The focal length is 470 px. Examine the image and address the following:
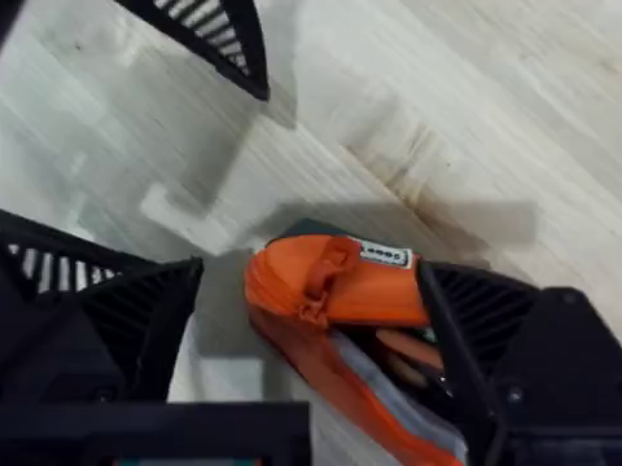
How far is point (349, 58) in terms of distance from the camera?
302mm

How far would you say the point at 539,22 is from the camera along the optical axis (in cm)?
29.4

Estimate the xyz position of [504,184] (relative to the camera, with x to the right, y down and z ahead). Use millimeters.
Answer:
(120, -30, 295)

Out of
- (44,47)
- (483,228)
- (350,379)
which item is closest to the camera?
(350,379)

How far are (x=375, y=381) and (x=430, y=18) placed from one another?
0.22 meters

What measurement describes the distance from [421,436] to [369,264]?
8.2cm

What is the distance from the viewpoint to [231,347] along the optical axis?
1.006 feet

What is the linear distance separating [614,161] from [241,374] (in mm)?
267

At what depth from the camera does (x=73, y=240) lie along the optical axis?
0.631 feet

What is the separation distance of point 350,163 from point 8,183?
0.760 ft

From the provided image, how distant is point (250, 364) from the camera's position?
12.04 inches

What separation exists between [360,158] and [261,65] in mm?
108

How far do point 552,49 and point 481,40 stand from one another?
4.3 centimetres

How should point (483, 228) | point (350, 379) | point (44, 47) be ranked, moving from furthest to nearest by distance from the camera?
point (44, 47), point (483, 228), point (350, 379)

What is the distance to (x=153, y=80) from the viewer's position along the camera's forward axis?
0.31 m

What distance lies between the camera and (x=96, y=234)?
313mm

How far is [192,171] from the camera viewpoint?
0.31 meters

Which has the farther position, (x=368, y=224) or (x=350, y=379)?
(x=368, y=224)

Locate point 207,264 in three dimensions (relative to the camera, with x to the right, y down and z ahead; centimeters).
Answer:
(-6.7, 2.1, 30.8)

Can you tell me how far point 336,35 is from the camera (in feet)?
0.99

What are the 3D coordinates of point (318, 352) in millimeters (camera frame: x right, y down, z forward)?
(3, 56, 223)

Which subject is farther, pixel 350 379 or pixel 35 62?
pixel 35 62
